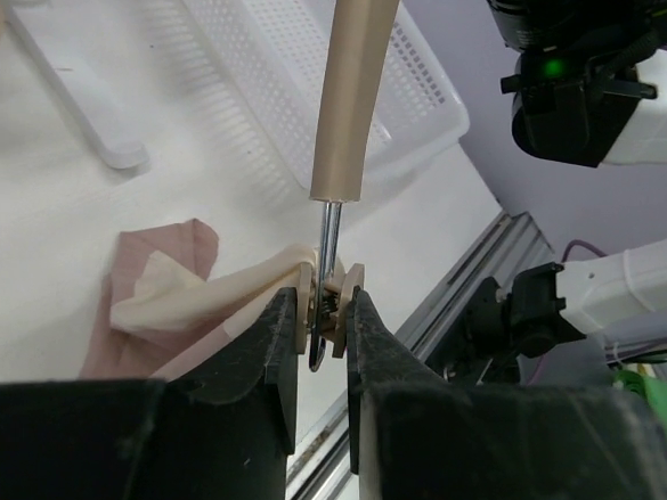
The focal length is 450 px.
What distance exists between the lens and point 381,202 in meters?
0.578

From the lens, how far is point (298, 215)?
49.1cm

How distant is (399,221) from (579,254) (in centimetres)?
38.6

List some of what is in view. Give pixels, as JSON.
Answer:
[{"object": "little wooden clip", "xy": [333, 300]}]

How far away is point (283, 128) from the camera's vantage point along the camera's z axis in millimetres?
457

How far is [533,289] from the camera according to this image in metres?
0.493

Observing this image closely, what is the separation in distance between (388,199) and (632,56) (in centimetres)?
36.3

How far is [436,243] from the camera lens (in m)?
0.615

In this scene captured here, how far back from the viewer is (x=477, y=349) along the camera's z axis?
0.563 metres

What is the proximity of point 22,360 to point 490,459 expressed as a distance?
0.362 meters

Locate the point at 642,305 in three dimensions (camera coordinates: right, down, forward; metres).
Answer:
(0.295, 0.053, 0.417)

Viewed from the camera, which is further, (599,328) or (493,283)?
(493,283)

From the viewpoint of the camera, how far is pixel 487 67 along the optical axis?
703mm

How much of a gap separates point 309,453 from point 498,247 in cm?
45.0

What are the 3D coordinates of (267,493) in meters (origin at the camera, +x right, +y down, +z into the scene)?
(-0.009, 0.035, 0.064)

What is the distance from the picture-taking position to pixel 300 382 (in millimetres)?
85

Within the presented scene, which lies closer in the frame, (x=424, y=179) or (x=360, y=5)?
(x=360, y=5)

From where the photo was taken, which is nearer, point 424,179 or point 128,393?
point 128,393
